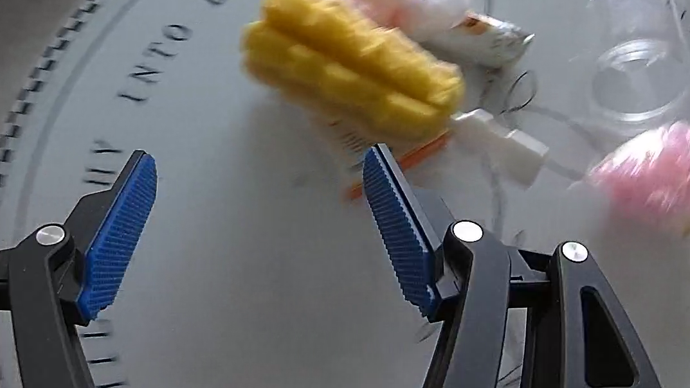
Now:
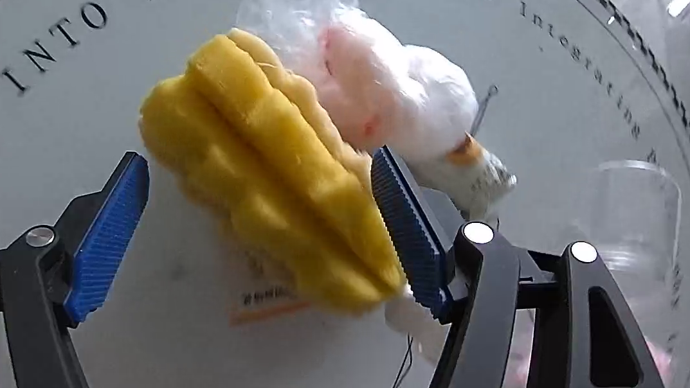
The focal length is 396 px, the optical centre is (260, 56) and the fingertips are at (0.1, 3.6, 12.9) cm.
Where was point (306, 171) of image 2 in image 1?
[352, 43]
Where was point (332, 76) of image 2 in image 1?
out of view
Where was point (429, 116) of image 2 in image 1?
out of view
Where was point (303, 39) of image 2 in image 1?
out of view
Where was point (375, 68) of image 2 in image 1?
out of view
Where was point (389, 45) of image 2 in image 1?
out of view
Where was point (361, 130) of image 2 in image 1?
[387, 22]
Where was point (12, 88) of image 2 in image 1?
[131, 103]
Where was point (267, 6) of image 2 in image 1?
out of view
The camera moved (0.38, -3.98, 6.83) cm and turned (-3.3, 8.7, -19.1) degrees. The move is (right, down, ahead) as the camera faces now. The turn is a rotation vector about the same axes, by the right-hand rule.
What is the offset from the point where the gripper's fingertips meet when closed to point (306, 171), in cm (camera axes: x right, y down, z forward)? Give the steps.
In image 1: (352, 43)
Lens distortion: small
Corrected for the turn = (352, 43) rotated by (3.3, -8.7, 19.1) degrees = (294, 41)
Parallax in y = 41 - 171 = -130 px
Pixels from centre = 41 - 56 = -15 px
Depth = (focal length * move down - pixels from centre * move ahead) / parallax = (396 * (-3.98) - (-15) * 6.83) / (-130) = (-1576.08 - (-102.45)) / (-130) = -1473.63 / (-130) = 11.3 cm
Right of the camera = (x - centre x) * depth / focal length = (306 - 260) * 11.3 / 396 = 1.3 cm
Down from the camera = (y - centre y) * depth / focal length = (171 - 56) * 11.3 / 396 = 3.3 cm
Offset = (right, down, depth) - fingertips = (1.3, 3.3, 11.3) - (0.1, 3.6, 12.9) = (1.2, -0.3, -1.6) cm
Between the fingers? yes
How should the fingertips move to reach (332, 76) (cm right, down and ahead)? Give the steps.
In image 1: out of view, so can't triangulate
Depth by eye: about 14.6 cm
Right of the camera = (x - centre x) * depth / focal length = (332 - 260) * 14.6 / 396 = 2.7 cm
Down from the camera = (y - centre y) * depth / focal length = (76 - 56) * 14.6 / 396 = 0.7 cm
Offset = (right, down, depth) - fingertips = (2.7, 0.7, 14.6) - (0.1, 3.6, 12.9) = (2.6, -2.9, 1.7) cm
Between the fingers? no
